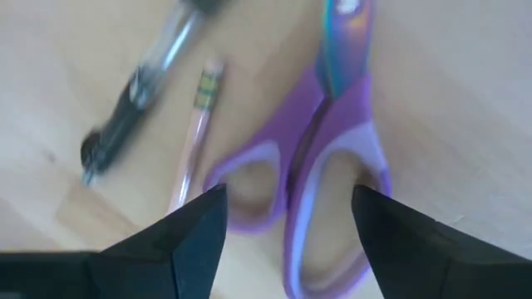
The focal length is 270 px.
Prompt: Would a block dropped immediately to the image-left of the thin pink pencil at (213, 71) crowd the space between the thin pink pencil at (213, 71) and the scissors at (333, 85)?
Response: No

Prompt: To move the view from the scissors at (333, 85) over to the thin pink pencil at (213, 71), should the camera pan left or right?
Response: Left

